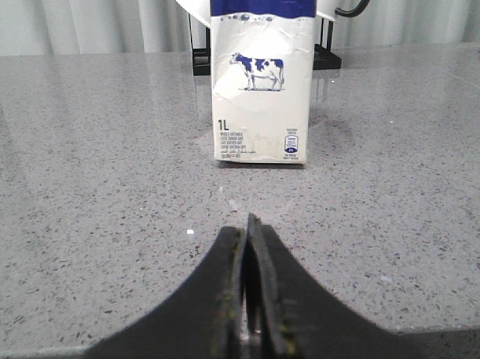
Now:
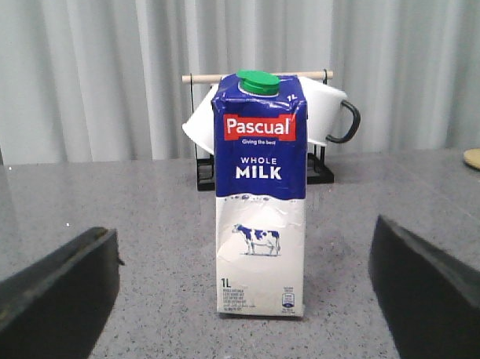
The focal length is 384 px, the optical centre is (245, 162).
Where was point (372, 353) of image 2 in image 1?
[382, 192]
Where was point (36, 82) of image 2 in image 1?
out of view
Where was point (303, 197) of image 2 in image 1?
[313, 15]
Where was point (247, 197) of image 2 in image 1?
[247, 18]
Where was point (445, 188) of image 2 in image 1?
[460, 71]
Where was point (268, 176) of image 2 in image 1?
out of view
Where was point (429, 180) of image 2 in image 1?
[443, 65]
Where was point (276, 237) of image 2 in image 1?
[280, 67]
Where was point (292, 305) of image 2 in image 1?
[295, 149]
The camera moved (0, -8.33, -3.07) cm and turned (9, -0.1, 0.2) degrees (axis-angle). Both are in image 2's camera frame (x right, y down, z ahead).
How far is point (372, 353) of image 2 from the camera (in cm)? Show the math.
Same point in image 1: (382, 192)
Lens distortion: small
With the camera's turn undone = (382, 192) rotated by (-9, 0.1, -0.2) degrees = (386, 253)
Shift in y = 253 - 353 = -100 px
Pixels from centre = 253 - 162 = 91 px
Depth = (focal length * move down - pixels from centre * move ahead) / shift = (384 * (-8.33) - 91 * (-3.07)) / (-100) = (-3198.72 - (-279.37)) / (-100) = -2919.35 / (-100) = 29.2 cm
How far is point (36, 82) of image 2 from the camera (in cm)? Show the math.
Same point in image 1: out of view, so can't triangulate
Depth: about 72.4 cm
